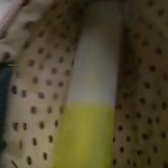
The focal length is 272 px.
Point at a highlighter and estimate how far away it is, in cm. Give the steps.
Position in the image: (88, 118)
Edge pixels: (69, 89), (116, 94)
Span in pixels = √((116 - 69)² + (94 - 89)²) = 47 px
Physical span ≈ 2.1 cm
Depth = focal length · physical span / span in pixels = 272 · 2.1 / 47 = 12.2 cm
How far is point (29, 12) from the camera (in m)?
0.090
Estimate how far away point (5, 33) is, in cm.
8.6
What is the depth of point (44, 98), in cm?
12.1
